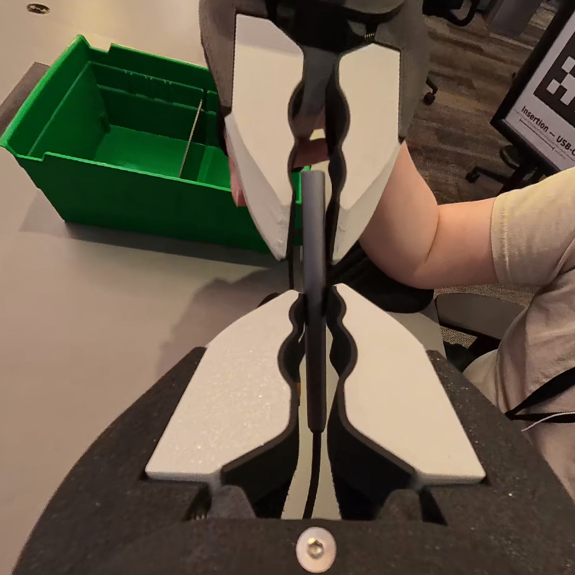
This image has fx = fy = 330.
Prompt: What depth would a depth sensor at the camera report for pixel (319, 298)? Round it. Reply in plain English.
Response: The z-distance from the camera to pixel (319, 298) is 13 cm.

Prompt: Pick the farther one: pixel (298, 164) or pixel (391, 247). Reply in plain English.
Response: Between pixel (298, 164) and pixel (391, 247), the more distant from the lens is pixel (391, 247).

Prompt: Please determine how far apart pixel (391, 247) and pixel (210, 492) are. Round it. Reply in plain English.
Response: The vector from pixel (391, 247) to pixel (210, 492) has a length of 35 cm.

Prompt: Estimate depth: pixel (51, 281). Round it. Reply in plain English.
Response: The distance from the camera to pixel (51, 281) comes out to 38 cm.

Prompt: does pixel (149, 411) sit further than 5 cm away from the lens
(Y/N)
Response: Y

